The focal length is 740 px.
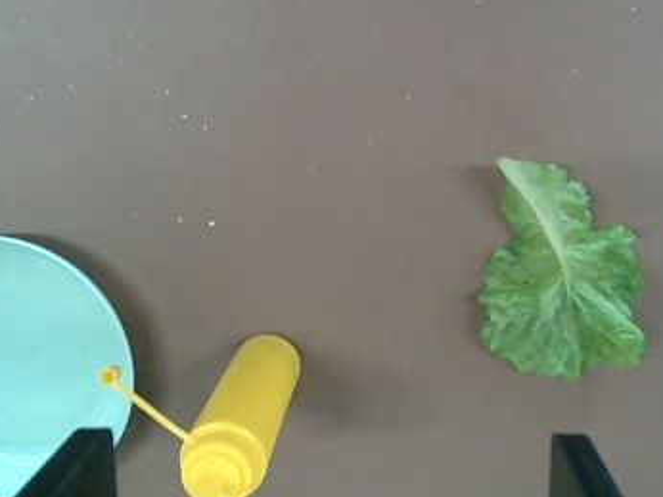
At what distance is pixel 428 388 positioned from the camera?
21.56 inches

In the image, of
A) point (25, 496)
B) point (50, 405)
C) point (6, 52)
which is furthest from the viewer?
point (50, 405)

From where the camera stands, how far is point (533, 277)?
50.5cm

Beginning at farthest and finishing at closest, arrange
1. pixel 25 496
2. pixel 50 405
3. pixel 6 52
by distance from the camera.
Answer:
pixel 50 405
pixel 6 52
pixel 25 496

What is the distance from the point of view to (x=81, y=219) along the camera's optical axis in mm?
544

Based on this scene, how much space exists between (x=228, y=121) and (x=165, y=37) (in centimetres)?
7.1

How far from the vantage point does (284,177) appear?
52.1cm

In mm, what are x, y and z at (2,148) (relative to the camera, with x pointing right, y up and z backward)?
(-232, 72, -537)

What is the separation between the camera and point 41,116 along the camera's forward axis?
529 mm

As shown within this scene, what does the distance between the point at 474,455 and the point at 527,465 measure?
0.040 meters

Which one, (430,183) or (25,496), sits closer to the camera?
(25,496)

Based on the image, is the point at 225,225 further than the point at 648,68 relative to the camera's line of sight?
Yes

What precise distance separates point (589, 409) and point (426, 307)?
0.141 meters

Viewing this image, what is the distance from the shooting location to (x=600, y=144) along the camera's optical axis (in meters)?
0.492

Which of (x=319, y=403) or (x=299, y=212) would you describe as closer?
(x=299, y=212)

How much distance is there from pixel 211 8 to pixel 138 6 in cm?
5.0

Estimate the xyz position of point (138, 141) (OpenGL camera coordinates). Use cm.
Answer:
(-13.4, 7.6, -52.5)

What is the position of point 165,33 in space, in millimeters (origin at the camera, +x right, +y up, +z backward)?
(-113, 147, -505)

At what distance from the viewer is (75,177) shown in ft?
1.761

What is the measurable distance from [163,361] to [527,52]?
0.342 meters

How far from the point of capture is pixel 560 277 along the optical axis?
494 mm

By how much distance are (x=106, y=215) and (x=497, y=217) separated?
0.909ft

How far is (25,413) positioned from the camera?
581 mm
